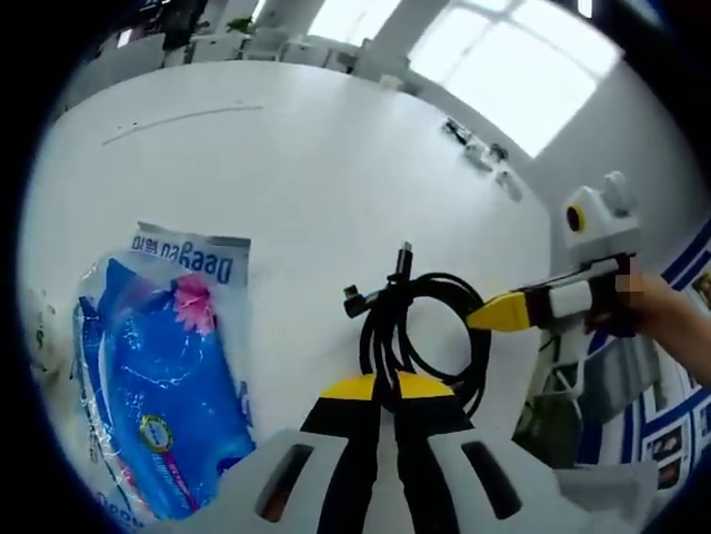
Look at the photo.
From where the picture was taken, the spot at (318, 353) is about 14.0 cm away.
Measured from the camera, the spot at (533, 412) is 62.8 cm away.
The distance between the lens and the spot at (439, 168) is 44.5 cm.
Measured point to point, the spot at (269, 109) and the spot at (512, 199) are 73.0 cm apart.
